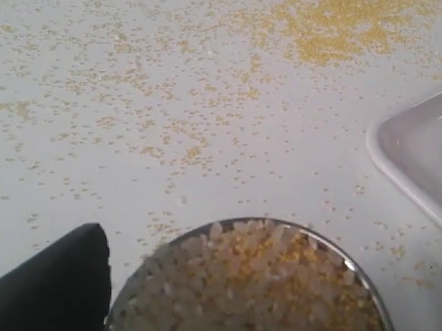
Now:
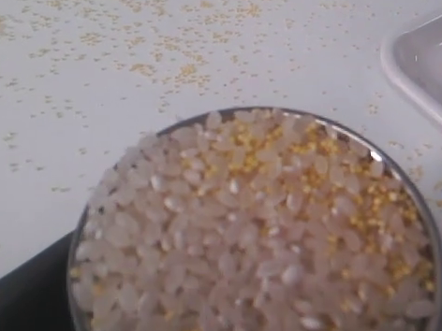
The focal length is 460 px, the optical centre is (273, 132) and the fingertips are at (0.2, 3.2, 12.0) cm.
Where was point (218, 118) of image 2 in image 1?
[220, 229]
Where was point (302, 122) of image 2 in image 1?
[288, 233]
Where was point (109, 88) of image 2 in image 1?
[121, 170]
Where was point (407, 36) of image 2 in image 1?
[390, 122]
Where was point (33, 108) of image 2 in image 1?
[53, 190]
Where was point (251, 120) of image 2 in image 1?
[246, 230]
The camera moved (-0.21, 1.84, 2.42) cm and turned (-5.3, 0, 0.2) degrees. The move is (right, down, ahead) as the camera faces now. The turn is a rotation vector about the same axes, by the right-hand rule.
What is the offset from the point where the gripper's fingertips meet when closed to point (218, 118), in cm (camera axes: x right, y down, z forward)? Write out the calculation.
Same point in image 1: (220, 229)
Lens distortion: small
Corrected for the turn = (220, 229) rotated by (5.3, 0, -0.2) degrees = (221, 185)
Parallax in y = 185 - 118 = 67 px
Pixels from centre = 185 - 132 = 53 px
Depth = (focal length * move down - pixels from centre * move ahead) / parallax = (460 * 1.84 - 53 * 2.42) / 67 = (846.4 - 128.26) / 67 = 718.14 / 67 = 10.7 cm
Right of the camera = (x - centre x) * depth / focal length = (218 - 273) * 10.7 / 460 = -1.3 cm
Down from the camera = (y - centre y) * depth / focal length = (118 - 132) * 10.7 / 460 = -0.3 cm
From the fingertips = (right, down, depth) - fingertips = (-1.3, -0.3, 10.7) - (0.2, 3.2, 12.0) = (-1.5, -3.5, -1.3) cm
Is that point where the fingertips would close? no
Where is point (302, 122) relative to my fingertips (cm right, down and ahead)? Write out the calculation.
Same point in image 1: (288, 233)
Lens distortion: small
Corrected for the turn = (288, 233) rotated by (5.3, 0, -0.2) degrees = (288, 189)
Parallax in y = 189 - 122 = 67 px
Pixels from centre = 189 - 132 = 57 px
Depth = (focal length * move down - pixels from centre * move ahead) / parallax = (460 * 1.84 - 57 * 2.42) / 67 = (846.4 - 137.94) / 67 = 708.46 / 67 = 10.6 cm
Right of the camera = (x - centre x) * depth / focal length = (302 - 273) * 10.6 / 460 = 0.7 cm
Down from the camera = (y - centre y) * depth / focal length = (122 - 132) * 10.6 / 460 = -0.2 cm
From the fingertips = (right, down, depth) - fingertips = (0.7, -0.2, 10.6) - (0.2, 3.2, 12.0) = (0.5, -3.4, -1.4) cm
Is that point where the fingertips would close? no
